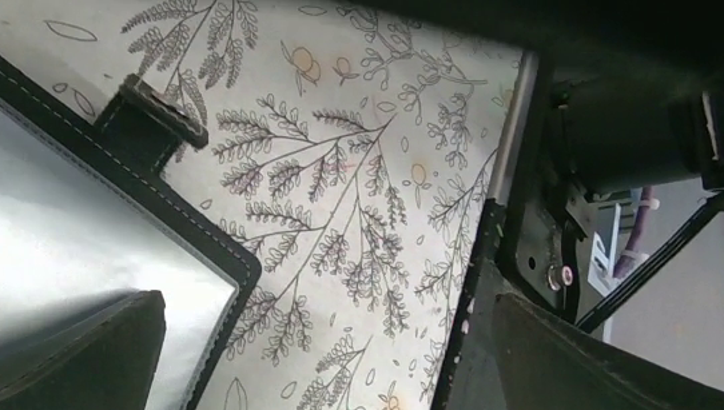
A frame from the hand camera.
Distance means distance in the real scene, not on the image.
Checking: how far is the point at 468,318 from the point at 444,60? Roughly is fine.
119 mm.
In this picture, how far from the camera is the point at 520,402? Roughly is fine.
128 mm.
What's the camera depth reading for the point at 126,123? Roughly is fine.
154 mm.
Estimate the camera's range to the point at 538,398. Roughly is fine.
117 mm.
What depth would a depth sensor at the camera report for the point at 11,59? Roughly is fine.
139 mm.
